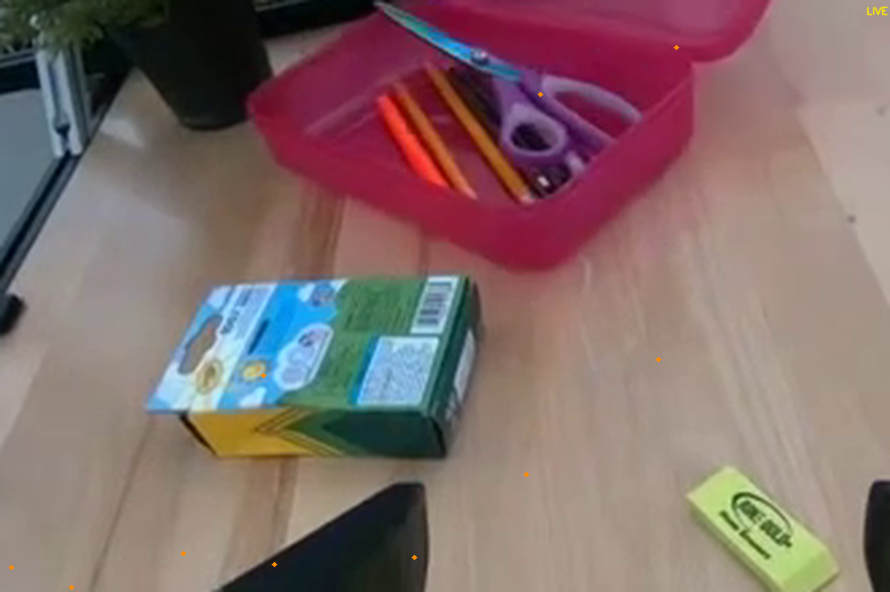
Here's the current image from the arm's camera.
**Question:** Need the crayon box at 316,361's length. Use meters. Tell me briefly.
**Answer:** About 0.122 meters, I think.

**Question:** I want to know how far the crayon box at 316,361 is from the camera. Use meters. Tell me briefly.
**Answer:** 0.330 meters or so.

